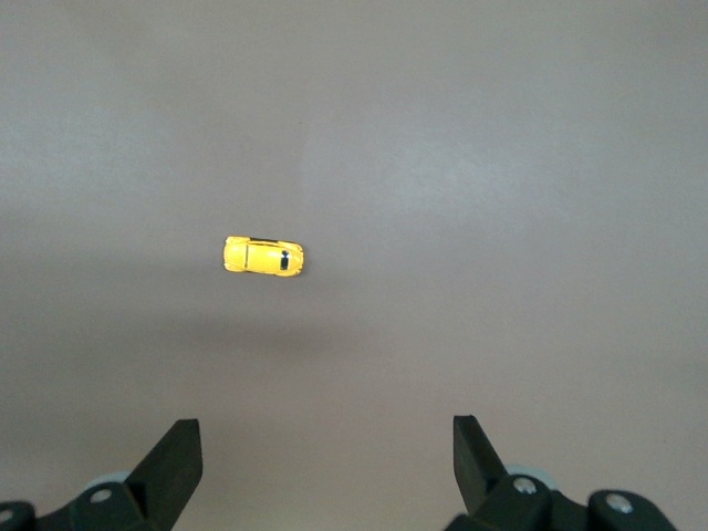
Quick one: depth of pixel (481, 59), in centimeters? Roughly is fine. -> About 55 cm.
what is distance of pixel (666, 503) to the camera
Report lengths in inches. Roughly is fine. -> About 24 in.
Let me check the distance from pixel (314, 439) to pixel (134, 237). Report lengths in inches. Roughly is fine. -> About 15 in.
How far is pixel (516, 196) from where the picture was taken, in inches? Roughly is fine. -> About 22 in.
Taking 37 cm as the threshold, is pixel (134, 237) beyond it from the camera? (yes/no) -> Yes.
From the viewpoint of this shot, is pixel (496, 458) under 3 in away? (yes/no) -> No.
